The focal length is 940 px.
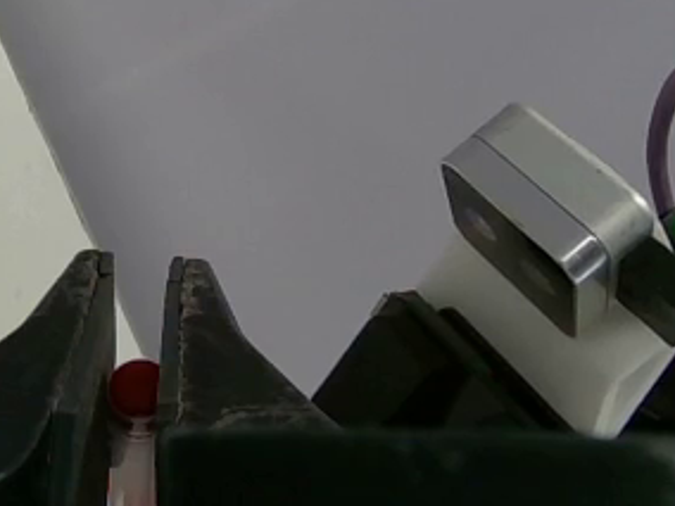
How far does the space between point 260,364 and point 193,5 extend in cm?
72.1

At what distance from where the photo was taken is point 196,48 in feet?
2.566

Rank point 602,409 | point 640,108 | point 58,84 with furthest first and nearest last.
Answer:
1. point 58,84
2. point 640,108
3. point 602,409

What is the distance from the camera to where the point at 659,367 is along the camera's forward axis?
0.230 metres

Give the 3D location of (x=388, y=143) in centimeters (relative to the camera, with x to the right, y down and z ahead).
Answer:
(3.9, -8.8, 76.4)

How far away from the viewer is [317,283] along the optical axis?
0.800 m

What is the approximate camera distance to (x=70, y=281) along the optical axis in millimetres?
127

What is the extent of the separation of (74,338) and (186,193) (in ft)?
2.351

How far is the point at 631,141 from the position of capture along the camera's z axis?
719mm

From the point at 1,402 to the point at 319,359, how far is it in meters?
0.729

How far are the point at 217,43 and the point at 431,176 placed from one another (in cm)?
21.0

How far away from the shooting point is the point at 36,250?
69.5 centimetres

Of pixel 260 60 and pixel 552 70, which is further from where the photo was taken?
pixel 260 60

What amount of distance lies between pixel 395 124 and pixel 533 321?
533 millimetres

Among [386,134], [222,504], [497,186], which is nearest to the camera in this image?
[222,504]

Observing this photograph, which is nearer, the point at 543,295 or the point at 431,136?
the point at 543,295

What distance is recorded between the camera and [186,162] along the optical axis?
804 millimetres

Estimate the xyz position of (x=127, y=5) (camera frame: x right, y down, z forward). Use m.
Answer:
(-0.183, -0.216, 0.789)

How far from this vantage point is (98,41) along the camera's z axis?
80.0 cm

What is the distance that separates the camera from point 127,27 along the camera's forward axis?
0.792 meters

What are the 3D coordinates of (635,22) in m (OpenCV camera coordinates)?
(0.213, -0.168, 0.705)

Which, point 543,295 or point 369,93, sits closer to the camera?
point 543,295

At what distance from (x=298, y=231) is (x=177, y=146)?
0.129 meters
